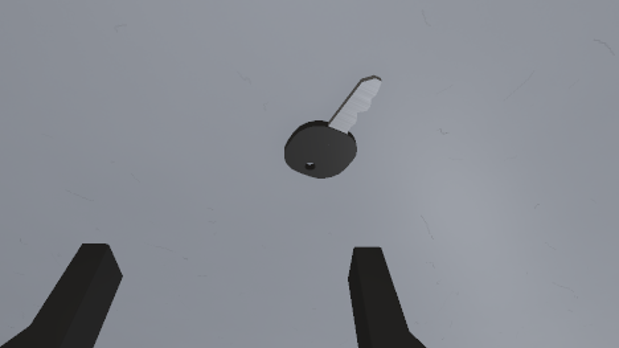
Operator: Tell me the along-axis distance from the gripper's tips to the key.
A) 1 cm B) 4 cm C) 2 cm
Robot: C) 2 cm
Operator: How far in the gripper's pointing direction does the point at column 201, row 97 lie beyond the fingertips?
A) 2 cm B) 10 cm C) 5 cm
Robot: A) 2 cm
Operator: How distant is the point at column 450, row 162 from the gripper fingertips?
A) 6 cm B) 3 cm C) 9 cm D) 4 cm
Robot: C) 9 cm
